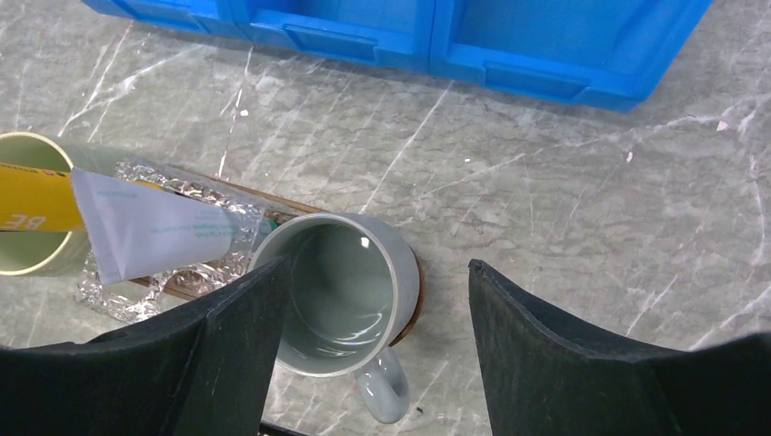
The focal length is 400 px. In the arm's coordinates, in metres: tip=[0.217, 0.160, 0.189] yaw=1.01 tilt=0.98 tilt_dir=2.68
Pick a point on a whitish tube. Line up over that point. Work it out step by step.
Whitish tube: pixel (159, 232)
Spot straight below the gripper: (404, 261)
Offset right in the picture: about -0.108 m
Offset up in the picture: about 0.014 m
Picture right, in the arm's axes = (cos(yaw), sin(yaw)) = (cos(1.01), sin(1.01)) = (0.532, 0.847)
Picture up, in the arm's axes = (-sin(yaw), cos(yaw)) = (-0.847, 0.532)
Move = offset right * picture right + offset up * picture up = -0.108 * (0.532, 0.847) + 0.014 * (-0.847, 0.532) = (-0.069, -0.084) m
Goal = tip + move = (0.217, 0.160) + (-0.069, -0.084) = (0.148, 0.076) m
Distance to move = sqrt((-0.069)^2 + (-0.084)^2) = 0.109 m
Lined up already (within 0.02 m)? 0.109 >= 0.02, so no
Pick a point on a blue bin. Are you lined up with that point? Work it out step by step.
Blue bin: pixel (582, 52)
Spot straight below the gripper: (404, 261)
Offset right in the picture: about 0.137 m
Offset up in the picture: about 0.171 m
Picture right, in the arm's axes = (cos(yaw), sin(yaw)) = (cos(1.01), sin(1.01)) = (0.532, 0.847)
Picture up, in the arm's axes = (-sin(yaw), cos(yaw)) = (-0.847, 0.532)
Move = offset right * picture right + offset up * picture up = 0.137 * (0.532, 0.847) + 0.171 * (-0.847, 0.532) = (-0.072, 0.207) m
Goal = tip + move = (0.217, 0.160) + (-0.072, 0.207) = (0.145, 0.367) m
Distance to move = sqrt((-0.072)^2 + 0.207^2) = 0.219 m
Lined up (within 0.02 m)? 0.219 >= 0.02, so no
